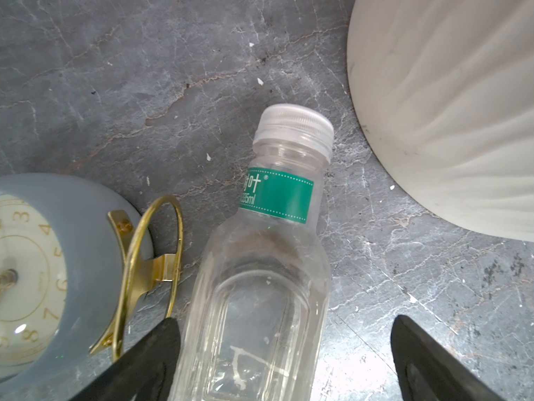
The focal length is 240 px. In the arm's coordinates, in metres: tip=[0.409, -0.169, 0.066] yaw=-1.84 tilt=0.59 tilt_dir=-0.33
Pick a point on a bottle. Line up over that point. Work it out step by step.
Bottle: pixel (260, 291)
Spot straight below the gripper: (280, 297)
Gap right in the image ≈ -0.010 m
Gap up in the image ≈ 0.017 m
Image right, in the arm's axes = (cos(yaw), sin(yaw)) = (cos(-1.84), sin(-1.84)) = (-0.266, -0.964)
Image up, in the arm's axes = (-sin(yaw), cos(yaw)) = (0.964, -0.266)
Move = gap right * image right + gap up * image up = -0.010 * (-0.266, -0.964) + 0.017 * (0.964, -0.266) = (0.019, 0.005) m
New position = tip + move = (0.409, -0.169) + (0.019, 0.005) = (0.428, -0.164) m
Distance to move = sqrt(0.019^2 + 0.005^2) = 0.01965 m
Lined up before moving (within 0.02 m)? 0.01965 < 0.02, so yes
